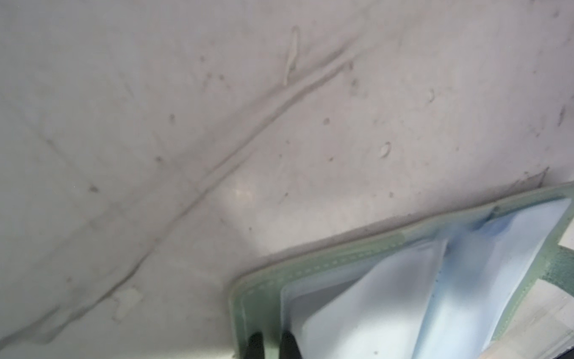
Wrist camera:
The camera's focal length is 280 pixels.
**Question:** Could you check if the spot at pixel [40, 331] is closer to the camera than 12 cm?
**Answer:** yes

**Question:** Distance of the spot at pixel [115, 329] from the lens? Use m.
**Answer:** About 0.070 m from the camera.

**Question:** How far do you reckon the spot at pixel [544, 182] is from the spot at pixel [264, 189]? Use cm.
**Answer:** About 11.7 cm apart.

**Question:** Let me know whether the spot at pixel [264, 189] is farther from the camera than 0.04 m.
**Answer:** yes

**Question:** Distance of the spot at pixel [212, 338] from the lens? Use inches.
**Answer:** Estimated at 3.4 in.

